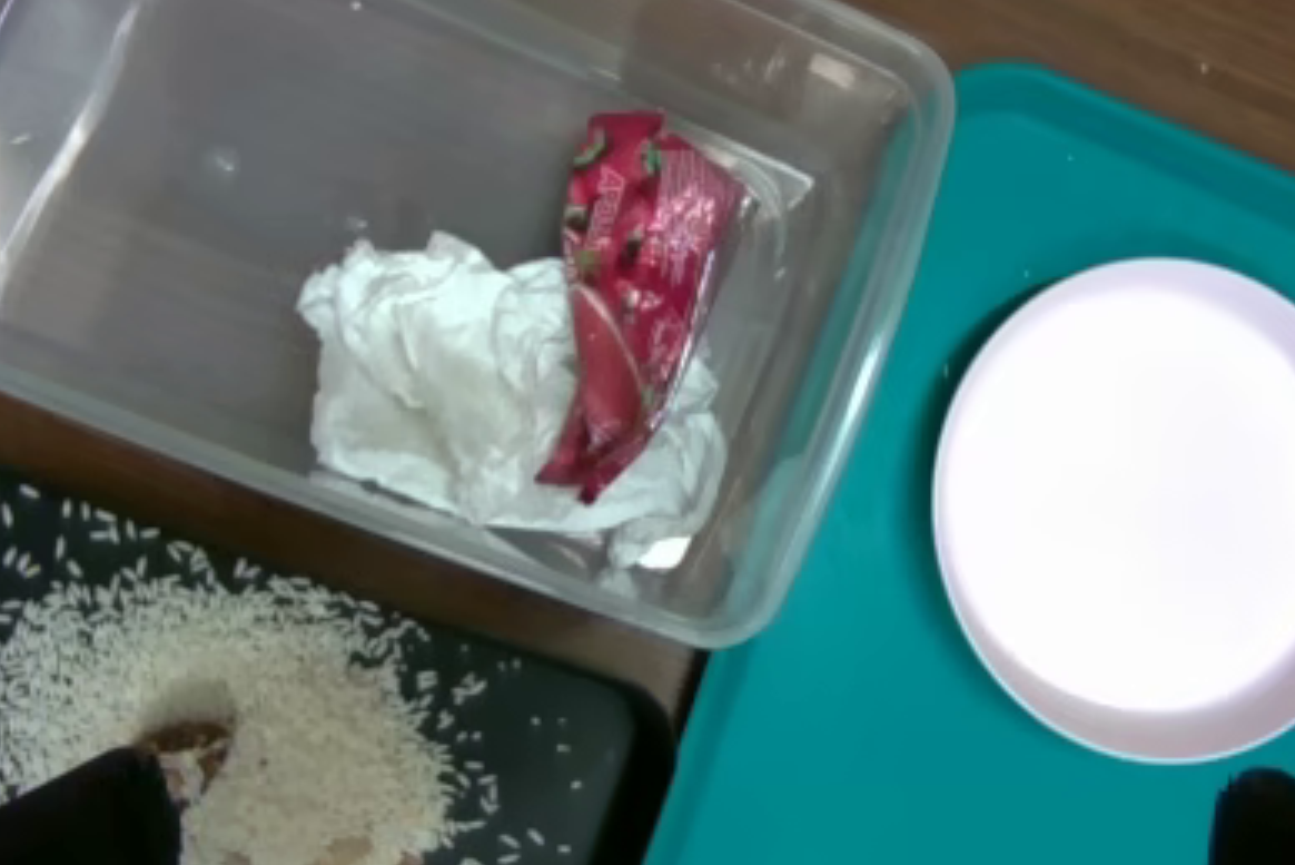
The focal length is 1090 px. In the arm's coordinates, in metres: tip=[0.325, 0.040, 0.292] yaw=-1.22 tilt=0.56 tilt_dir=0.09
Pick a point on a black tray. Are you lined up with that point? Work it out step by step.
Black tray: pixel (555, 719)
Spot straight below the gripper: (568, 606)
Offset right in the image ~ -0.002 m
Offset up in the image ~ -0.045 m
Image right, in the arm's axes = (cos(yaw), sin(yaw)) = (cos(-1.22), sin(-1.22)) = (0.344, -0.939)
Image up, in the arm's axes = (-sin(yaw), cos(yaw)) = (0.939, 0.344)
Move = offset right * image right + offset up * image up = -0.002 * (0.344, -0.939) + (-0.045) * (0.939, 0.344) = (-0.043, -0.014) m
Goal = tip + move = (0.325, 0.040) + (-0.043, -0.014) = (0.282, 0.026) m
Distance to move = sqrt((-0.043)**2 + (-0.014)**2) = 0.045 m
Lined up (within 0.02 m)? 0.045 >= 0.02, so no
